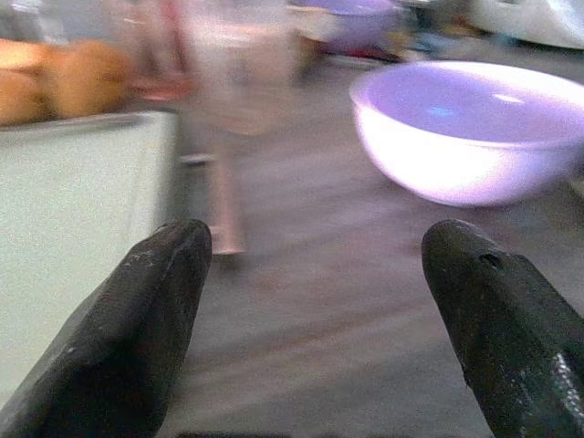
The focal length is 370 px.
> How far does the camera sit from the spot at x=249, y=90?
31.0 cm.
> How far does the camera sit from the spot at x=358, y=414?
14.0 cm.
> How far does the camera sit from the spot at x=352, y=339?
16.4 cm.
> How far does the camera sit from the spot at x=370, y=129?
21.4 cm.
